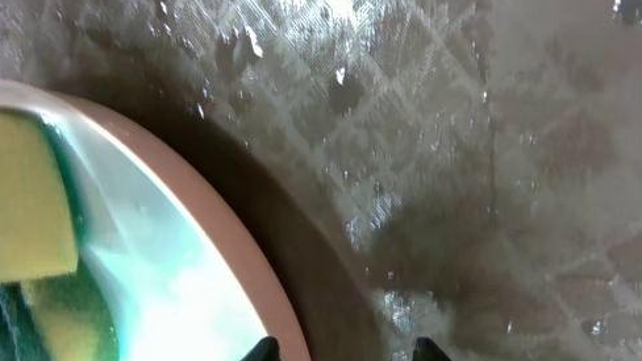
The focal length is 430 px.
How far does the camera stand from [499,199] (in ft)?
0.267

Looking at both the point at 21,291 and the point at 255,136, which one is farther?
the point at 21,291

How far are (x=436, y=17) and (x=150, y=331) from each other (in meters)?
0.138

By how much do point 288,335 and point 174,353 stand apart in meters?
0.060

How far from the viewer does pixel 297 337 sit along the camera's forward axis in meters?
0.115

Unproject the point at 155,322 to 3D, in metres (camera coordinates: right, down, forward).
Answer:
(-0.057, 0.049, 0.149)

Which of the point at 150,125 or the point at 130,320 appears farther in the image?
the point at 130,320

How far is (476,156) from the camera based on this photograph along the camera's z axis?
8.1cm

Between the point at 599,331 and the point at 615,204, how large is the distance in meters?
0.027

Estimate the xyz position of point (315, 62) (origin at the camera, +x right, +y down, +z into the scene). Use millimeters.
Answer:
(-1, -25, 93)

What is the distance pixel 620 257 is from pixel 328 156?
0.061m

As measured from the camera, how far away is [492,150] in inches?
3.12

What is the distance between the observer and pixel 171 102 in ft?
0.386

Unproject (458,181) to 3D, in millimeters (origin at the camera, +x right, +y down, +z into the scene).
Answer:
(28, 0, 84)

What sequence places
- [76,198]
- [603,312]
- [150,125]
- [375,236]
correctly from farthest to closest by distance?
[76,198], [150,125], [375,236], [603,312]

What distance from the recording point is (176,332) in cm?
14.5

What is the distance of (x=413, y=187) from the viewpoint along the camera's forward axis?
0.294ft

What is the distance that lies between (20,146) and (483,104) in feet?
0.444

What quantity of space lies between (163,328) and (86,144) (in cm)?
6.6

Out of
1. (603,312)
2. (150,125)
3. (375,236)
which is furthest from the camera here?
(150,125)

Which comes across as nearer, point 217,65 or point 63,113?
point 217,65

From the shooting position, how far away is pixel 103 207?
0.464 feet

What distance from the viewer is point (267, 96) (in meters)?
0.102
